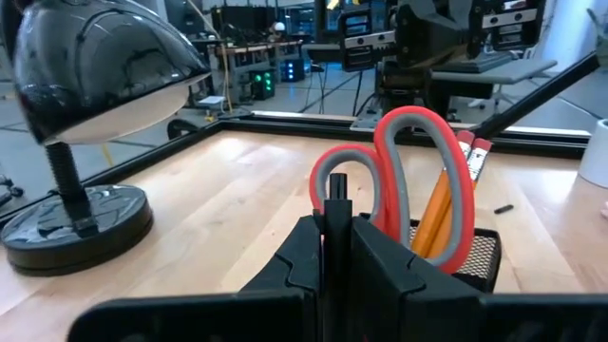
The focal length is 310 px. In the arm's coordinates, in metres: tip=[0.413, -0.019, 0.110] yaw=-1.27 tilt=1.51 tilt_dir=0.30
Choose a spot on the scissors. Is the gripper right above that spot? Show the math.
Scissors: at (389, 218)
Going straight down, the gripper lands at: (334, 228)
Error right in the image ≈ 0.021 m
Error up in the image ≈ 0.006 m
Image right, in the arm's axes = (cos(yaw), sin(yaw)) = (cos(-1.27), sin(-1.27)) = (0.296, -0.955)
Image up, in the arm's axes = (-sin(yaw), cos(yaw)) = (0.955, 0.296)
Move = error right × image right + error up × image up = 0.021 × (0.296, -0.955) + 0.006 × (0.955, 0.296) = (0.012, -0.018) m
Target = tip + move = (0.413, -0.019) + (0.012, -0.018) = (0.425, -0.037) m
Distance to move = √(0.012² + (-0.018)²) = 0.022 m
Lined up (within 0.02 m)? 0.022 ≥ 0.02, so no
